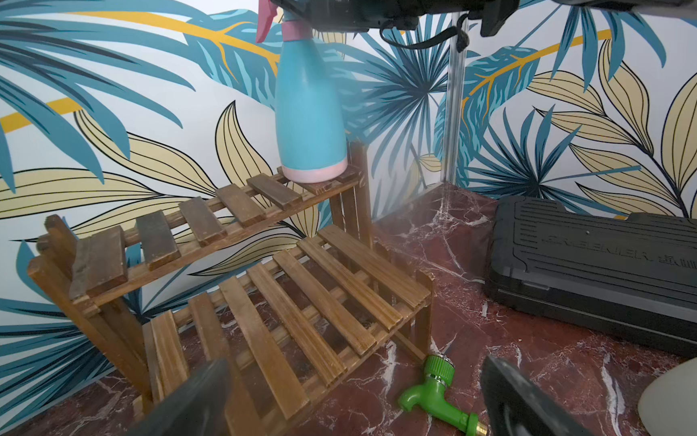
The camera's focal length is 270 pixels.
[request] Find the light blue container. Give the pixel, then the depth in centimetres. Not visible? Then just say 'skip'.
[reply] [309, 114], 28.5 centimetres
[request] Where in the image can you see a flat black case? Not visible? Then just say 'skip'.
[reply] [617, 265]
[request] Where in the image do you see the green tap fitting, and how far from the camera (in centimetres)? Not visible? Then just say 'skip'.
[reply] [437, 394], 35.4 centimetres
